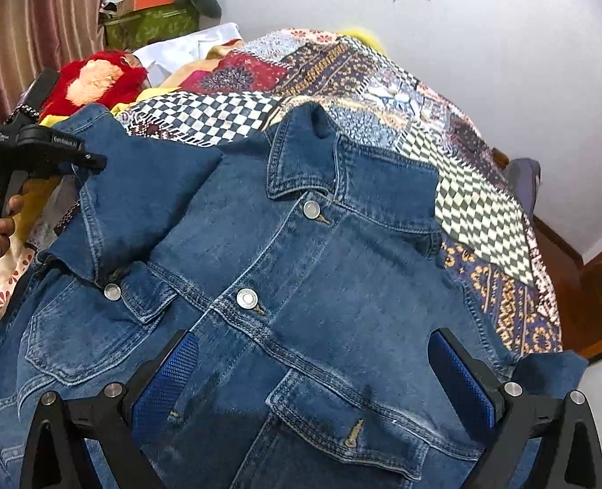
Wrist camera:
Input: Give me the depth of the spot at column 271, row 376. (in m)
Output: 0.176 m
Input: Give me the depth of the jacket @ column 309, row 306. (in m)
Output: 0.212 m
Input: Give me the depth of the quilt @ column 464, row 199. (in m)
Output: 0.340 m
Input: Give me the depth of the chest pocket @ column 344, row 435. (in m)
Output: 0.152 m
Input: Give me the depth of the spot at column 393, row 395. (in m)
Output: 0.182 m
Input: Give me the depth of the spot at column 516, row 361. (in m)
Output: 0.195 m
